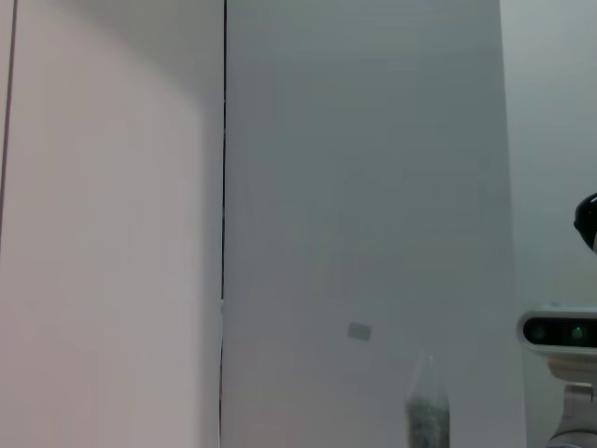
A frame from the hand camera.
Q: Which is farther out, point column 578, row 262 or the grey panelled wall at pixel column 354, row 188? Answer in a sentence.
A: Point column 578, row 262 is the more distant one.
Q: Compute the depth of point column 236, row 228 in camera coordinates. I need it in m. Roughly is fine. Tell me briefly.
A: About 0.83 m from the camera.
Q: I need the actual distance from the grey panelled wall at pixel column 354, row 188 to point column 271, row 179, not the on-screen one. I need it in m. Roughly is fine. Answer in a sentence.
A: I'd say 0.12 m.
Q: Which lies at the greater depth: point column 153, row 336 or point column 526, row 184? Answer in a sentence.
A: My answer is point column 526, row 184.
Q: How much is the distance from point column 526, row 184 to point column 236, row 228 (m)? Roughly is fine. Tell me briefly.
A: Looks like 1.66 m.
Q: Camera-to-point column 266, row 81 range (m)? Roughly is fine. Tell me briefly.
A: Maybe 0.84 m.
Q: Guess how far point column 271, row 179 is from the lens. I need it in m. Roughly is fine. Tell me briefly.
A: 0.82 m.
